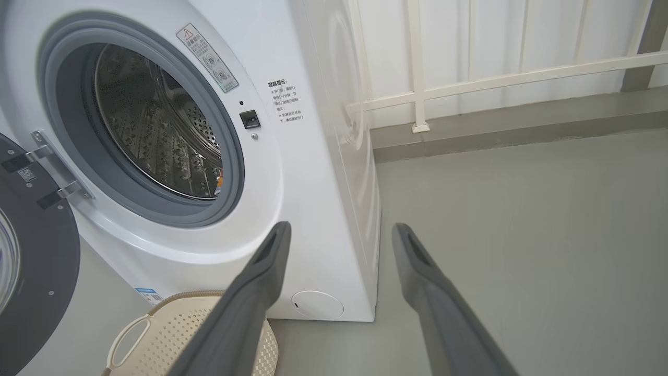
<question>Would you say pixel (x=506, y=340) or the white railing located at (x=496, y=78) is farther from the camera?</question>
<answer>white railing located at (x=496, y=78)</answer>
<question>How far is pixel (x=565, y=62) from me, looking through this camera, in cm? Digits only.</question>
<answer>88.9</answer>
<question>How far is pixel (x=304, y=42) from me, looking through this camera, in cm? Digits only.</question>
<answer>25.8</answer>
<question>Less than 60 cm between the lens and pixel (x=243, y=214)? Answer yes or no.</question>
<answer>yes</answer>
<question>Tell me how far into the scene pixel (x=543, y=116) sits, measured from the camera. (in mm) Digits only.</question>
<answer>942</answer>
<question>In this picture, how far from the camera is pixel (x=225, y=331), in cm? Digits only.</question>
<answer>5.8</answer>
